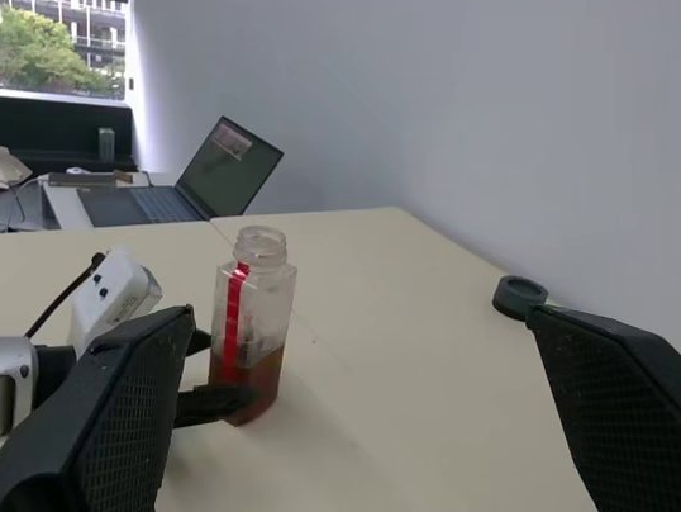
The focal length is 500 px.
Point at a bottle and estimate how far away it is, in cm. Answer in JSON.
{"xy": [255, 294], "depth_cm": 35.2}
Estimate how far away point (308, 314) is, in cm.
55.7
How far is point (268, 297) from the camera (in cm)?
36.0
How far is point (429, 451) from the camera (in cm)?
40.9
